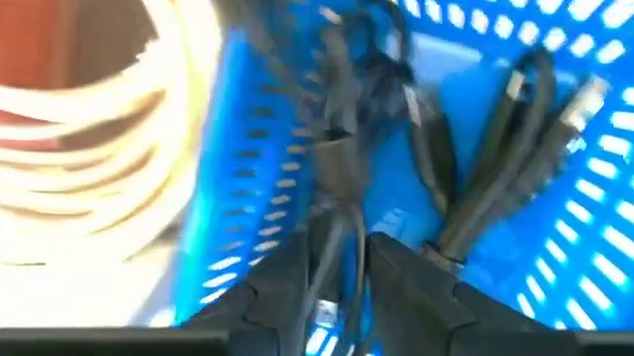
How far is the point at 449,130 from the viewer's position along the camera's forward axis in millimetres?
134

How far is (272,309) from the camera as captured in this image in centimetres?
6.4

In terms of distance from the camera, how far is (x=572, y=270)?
114 millimetres

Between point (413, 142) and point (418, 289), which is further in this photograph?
point (413, 142)

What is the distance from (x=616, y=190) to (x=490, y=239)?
0.042 metres

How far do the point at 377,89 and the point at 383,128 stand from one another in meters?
0.013

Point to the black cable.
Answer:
(332, 249)

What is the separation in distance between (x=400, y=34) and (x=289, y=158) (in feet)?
0.172

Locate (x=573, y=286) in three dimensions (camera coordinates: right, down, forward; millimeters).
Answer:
(72, 31, 112)

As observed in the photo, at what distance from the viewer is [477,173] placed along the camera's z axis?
0.427 feet

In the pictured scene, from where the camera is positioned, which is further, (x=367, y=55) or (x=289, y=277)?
(x=367, y=55)

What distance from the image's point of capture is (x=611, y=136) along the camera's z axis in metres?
0.113

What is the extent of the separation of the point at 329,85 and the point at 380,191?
48 mm

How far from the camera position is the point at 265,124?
119mm

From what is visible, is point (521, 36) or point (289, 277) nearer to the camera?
point (289, 277)

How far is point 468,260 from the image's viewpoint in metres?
0.141

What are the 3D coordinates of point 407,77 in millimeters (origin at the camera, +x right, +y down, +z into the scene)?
(28, -31, 123)

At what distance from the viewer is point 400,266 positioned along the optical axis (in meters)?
0.083
